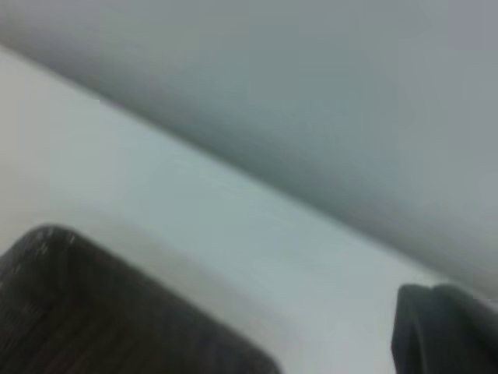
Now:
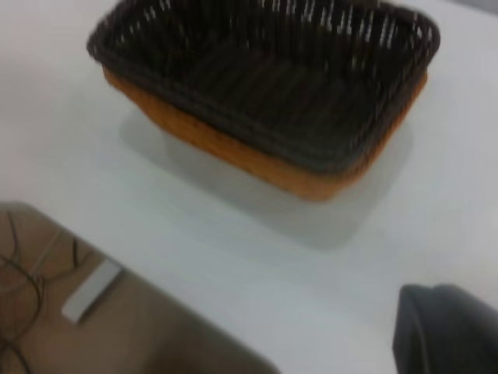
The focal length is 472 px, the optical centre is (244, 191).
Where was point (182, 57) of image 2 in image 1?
[39, 318]
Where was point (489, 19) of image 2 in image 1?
[364, 252]
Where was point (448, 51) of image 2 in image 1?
[322, 295]
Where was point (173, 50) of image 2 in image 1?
[27, 317]
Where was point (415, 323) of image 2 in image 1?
on the gripper
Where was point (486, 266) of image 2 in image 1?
out of view
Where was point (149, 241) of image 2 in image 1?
out of view
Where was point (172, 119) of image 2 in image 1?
out of view
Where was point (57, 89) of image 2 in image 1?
out of view
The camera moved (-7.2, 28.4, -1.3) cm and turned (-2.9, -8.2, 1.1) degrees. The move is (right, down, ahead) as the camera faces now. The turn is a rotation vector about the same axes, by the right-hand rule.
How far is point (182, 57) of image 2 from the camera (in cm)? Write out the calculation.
In image 1: (39, 318)
Lens distortion: small
With the camera's turn undone = (39, 318) rotated by (2.9, 8.2, -1.1) degrees = (119, 290)
Shift in y = 290 - 57 = 233 px
Pixels from centre = 290 - 191 = 99 px
Depth = (focal length × move down - pixels from centre × move ahead) / shift = (472 × 28.4 - 99 × (-1.3)) / 233 = (13404.8 - (-128.7)) / 233 = 13533.5 / 233 = 58.1 cm
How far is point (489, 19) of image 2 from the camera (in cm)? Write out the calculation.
In image 1: (364, 252)
Lens distortion: small
With the camera's turn undone = (364, 252) rotated by (2.9, 8.2, -1.1) degrees = (439, 227)
Shift in y = 227 - 19 = 208 px
Pixels from centre = 227 - 191 = 36 px
Depth = (focal length × move down - pixels from centre × move ahead) / shift = (472 × 28.4 - 36 × (-1.3)) / 208 = (13404.8 - (-46.8)) / 208 = 13451.6 / 208 = 64.7 cm
